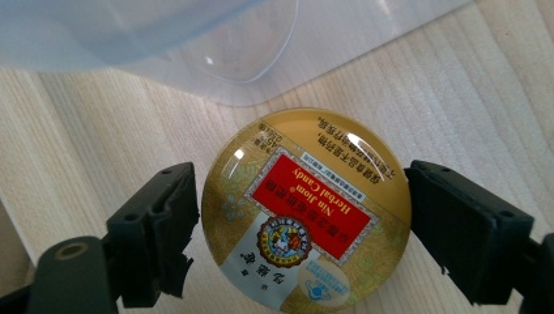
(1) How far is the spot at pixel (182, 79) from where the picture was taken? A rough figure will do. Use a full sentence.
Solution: In camera coordinates, the spot at pixel (182, 79) has a depth of 5 in.
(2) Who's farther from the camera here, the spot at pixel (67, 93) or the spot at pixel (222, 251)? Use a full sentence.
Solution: Of the spot at pixel (67, 93) and the spot at pixel (222, 251), the more remote from the camera is the spot at pixel (67, 93).
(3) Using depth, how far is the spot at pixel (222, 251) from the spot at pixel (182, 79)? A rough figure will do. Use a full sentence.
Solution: A straight line from the spot at pixel (222, 251) to the spot at pixel (182, 79) would be 3 in long.
